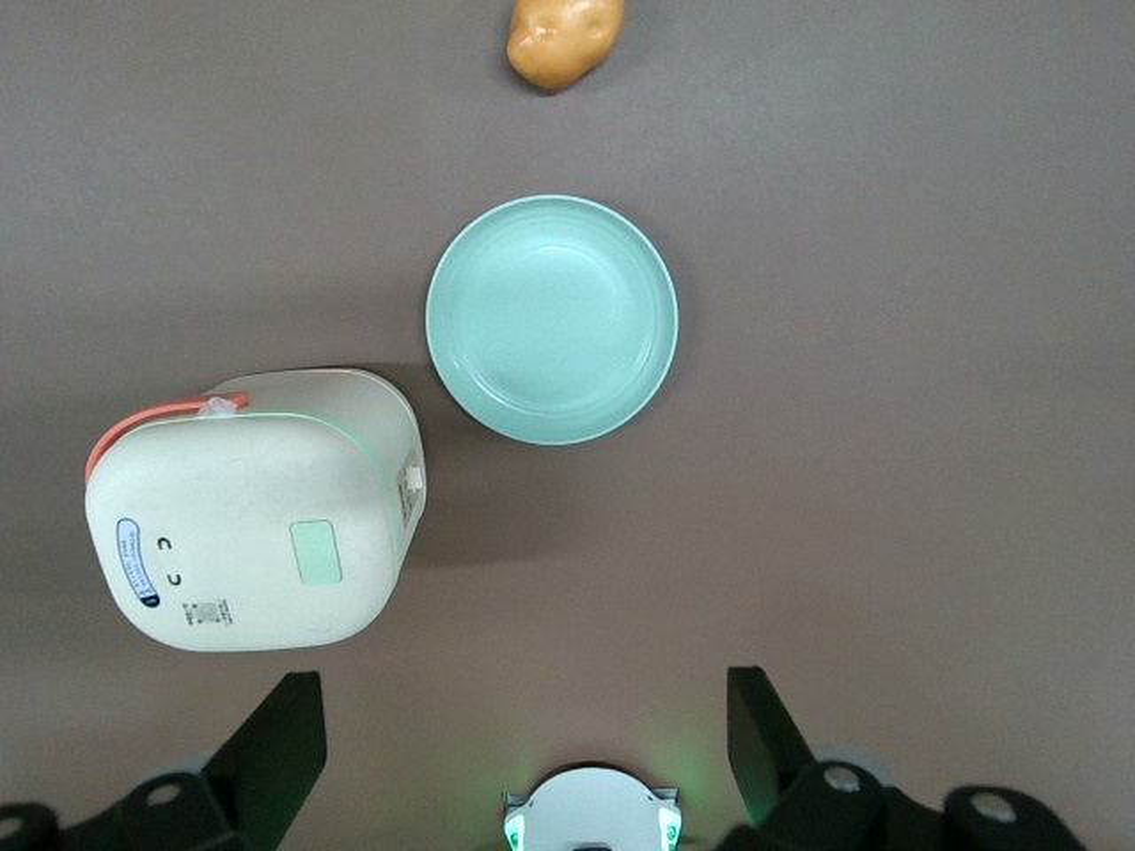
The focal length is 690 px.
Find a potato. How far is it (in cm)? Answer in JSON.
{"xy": [557, 36], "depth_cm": 45.6}
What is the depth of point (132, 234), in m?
0.54
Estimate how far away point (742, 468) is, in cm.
61.1
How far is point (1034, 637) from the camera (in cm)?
67.2
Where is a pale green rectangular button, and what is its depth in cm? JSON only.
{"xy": [313, 536], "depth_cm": 42.5}
